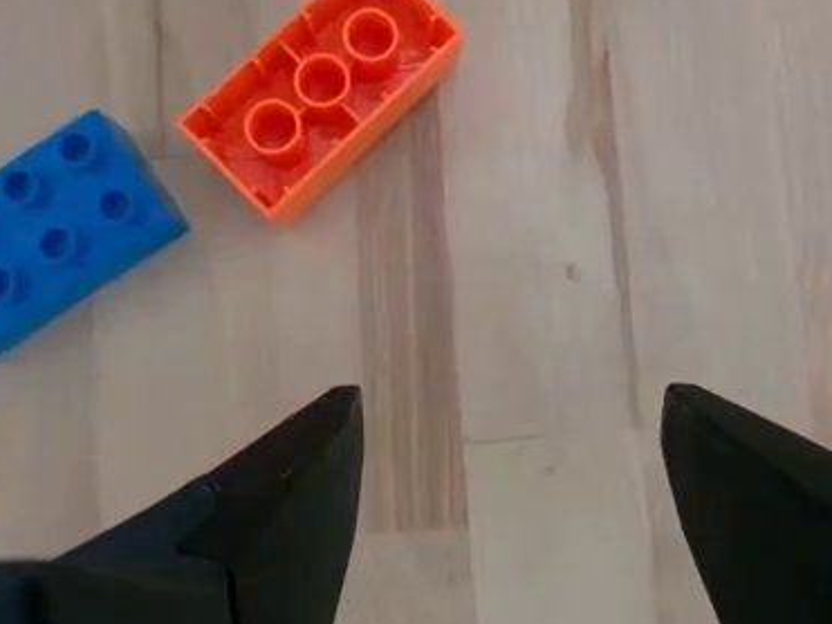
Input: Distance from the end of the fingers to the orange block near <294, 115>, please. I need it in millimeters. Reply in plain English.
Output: From the end effector fingertips to the orange block near <294, 115> it is 98 mm.
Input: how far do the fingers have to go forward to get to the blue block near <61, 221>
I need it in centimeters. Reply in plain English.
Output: Along the gripper's pointing direction, the blue block near <61, 221> lies ahead of the fingertips by 6.6 cm.
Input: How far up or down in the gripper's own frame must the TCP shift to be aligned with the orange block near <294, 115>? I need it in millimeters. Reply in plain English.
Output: The up/down move of the end effector in its own frame that lines it up with the orange block near <294, 115> is 34 mm up.
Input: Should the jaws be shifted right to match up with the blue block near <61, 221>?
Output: no
